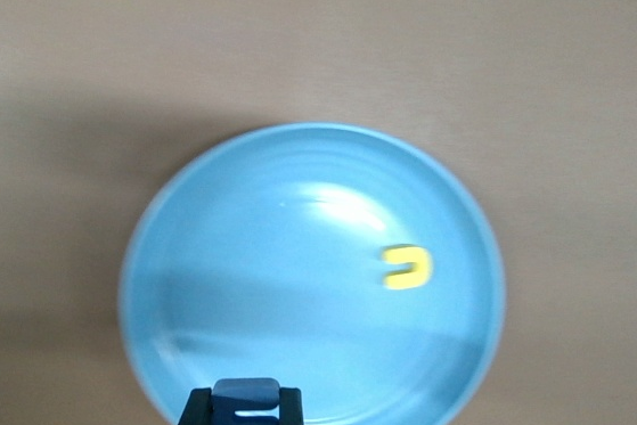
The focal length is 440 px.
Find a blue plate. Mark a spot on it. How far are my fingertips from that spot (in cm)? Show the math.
Where the fingertips would meet: pixel (245, 410), depth ≈ 16.4 cm
Blue plate: pixel (316, 259), depth ≈ 24.3 cm
Ahead = object depth − fingertip depth = 24.3 − 16.4 = 7.9 cm
Right of the fingertips ≈ 3.3 cm
Down from the fingertips ≈ -5.5 cm
Straight-line distance = √(ahead² + right² + down²) = √(7.9² + 3.3² + (-5.5)²) = 10.2 cm
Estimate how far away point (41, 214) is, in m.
0.240
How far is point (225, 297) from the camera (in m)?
0.246
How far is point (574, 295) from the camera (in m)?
0.254
